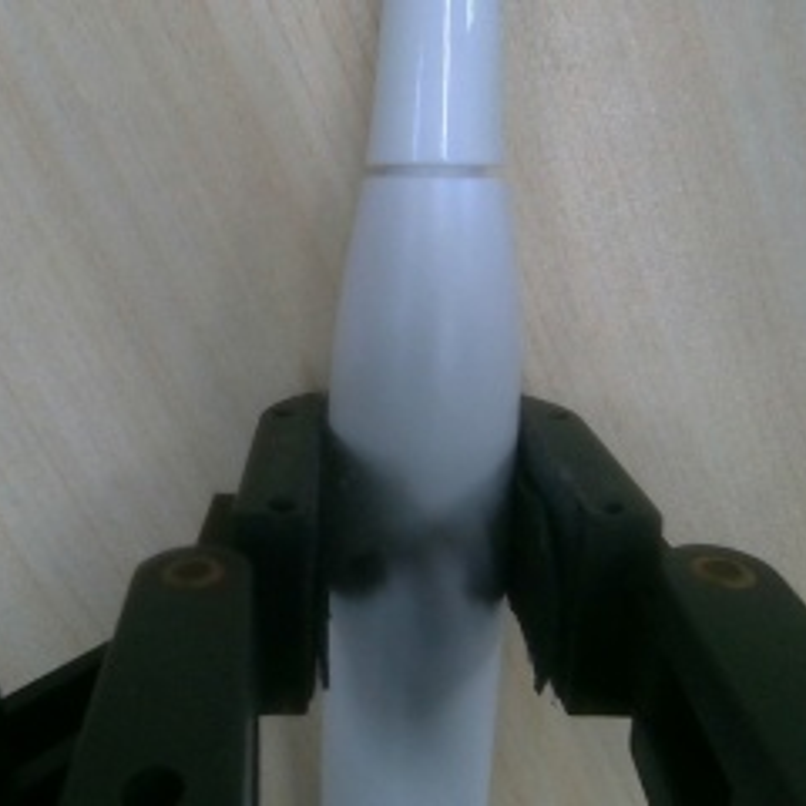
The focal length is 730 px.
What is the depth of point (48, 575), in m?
0.120
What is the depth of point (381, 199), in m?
0.079
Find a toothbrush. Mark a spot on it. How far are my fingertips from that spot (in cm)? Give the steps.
Where the fingertips would meet: pixel (402, 445), depth ≈ 11.2 cm
Toothbrush: pixel (421, 414), depth ≈ 8.0 cm
Forward = object depth - fingertip depth = 8.0 - 11.2 = -3.2 cm
Right of the fingertips ≈ 0.0 cm
Down from the fingertips ≈ -0.5 cm
Straight-line distance = √(forward² + right² + down²) = √((-3.2)² + 0.0² + (-0.5)²) = 3.2 cm
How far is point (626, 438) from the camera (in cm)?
11.3
